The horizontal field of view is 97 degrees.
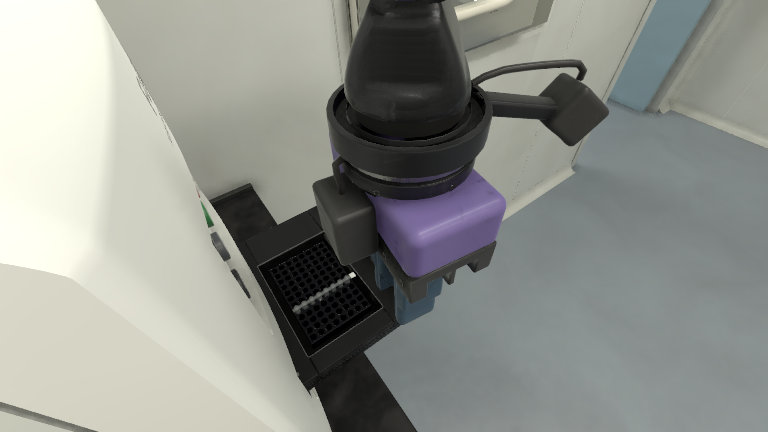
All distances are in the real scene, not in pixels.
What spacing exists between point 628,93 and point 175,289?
2.928m

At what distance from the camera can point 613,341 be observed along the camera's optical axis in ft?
4.238

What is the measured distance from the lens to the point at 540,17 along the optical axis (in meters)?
0.978

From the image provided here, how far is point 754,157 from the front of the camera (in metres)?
1.975

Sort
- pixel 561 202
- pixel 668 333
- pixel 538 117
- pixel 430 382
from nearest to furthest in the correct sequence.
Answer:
1. pixel 538 117
2. pixel 430 382
3. pixel 668 333
4. pixel 561 202

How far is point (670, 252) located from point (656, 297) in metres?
0.287

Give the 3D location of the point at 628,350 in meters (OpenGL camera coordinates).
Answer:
(0.907, -0.499, -1.268)

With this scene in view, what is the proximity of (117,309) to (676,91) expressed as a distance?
3.100 m

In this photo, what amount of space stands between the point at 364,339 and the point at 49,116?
0.313 metres

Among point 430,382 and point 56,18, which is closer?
point 56,18

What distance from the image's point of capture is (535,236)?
163.4 cm

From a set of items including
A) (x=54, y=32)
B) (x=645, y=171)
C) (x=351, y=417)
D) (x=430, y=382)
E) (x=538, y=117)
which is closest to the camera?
(x=54, y=32)

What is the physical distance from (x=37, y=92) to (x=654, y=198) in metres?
2.261

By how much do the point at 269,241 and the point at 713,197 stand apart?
7.516 feet

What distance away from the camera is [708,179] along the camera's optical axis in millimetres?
1863

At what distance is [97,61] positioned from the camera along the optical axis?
111mm

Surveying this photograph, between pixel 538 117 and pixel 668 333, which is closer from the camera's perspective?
pixel 538 117

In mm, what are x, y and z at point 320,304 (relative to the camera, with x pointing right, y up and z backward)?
(-70, -97, -376)

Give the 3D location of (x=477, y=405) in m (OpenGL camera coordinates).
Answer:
(0.317, -0.643, -1.160)

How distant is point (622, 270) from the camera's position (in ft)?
4.911

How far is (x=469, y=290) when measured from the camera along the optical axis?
1.451 m

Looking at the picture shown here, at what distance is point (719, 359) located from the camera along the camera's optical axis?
1.238m

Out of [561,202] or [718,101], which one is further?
[718,101]
